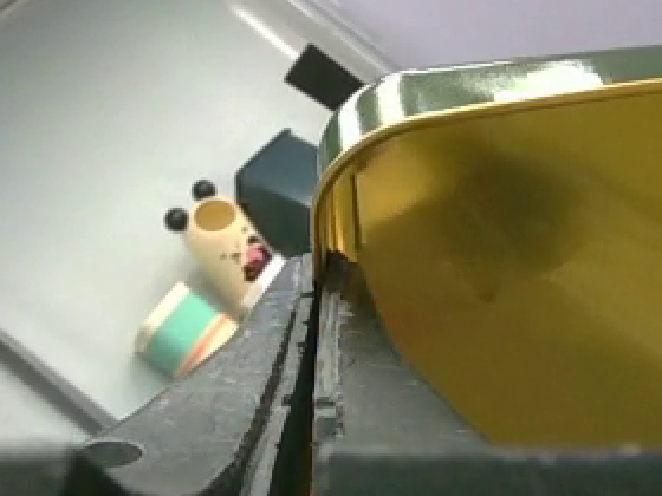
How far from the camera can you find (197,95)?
10.003 ft

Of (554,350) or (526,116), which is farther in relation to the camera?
(554,350)

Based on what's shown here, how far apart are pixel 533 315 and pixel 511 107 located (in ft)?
0.156

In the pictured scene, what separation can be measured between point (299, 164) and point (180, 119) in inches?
16.02

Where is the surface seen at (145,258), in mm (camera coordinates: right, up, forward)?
(-535, -27, 2717)

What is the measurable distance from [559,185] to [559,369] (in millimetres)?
40

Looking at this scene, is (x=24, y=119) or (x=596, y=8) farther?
(x=24, y=119)

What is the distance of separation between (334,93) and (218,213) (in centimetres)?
176.4

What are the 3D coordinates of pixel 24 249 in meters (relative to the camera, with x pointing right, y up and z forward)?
(-0.857, 0.000, 2.633)

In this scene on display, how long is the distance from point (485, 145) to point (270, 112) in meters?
3.018

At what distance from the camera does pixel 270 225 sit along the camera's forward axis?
9.849 ft

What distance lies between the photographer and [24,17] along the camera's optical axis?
9.792 ft

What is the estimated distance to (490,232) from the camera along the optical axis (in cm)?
14.2

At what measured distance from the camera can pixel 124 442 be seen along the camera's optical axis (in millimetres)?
78

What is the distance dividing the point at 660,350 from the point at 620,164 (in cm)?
4.2

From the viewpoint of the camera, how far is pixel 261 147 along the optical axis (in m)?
2.991

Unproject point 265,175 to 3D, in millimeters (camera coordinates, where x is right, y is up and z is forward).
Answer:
(-202, 228, 2902)

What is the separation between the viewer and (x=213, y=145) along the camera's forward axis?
2972 mm

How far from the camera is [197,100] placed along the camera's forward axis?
9.966 feet

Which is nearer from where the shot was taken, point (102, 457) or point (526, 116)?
point (102, 457)

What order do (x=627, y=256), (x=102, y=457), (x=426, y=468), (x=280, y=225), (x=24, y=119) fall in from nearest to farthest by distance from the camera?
(x=426, y=468) → (x=102, y=457) → (x=627, y=256) → (x=24, y=119) → (x=280, y=225)

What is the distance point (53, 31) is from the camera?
2987 millimetres

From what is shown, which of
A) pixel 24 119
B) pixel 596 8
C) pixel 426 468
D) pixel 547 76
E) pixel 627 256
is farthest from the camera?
pixel 24 119
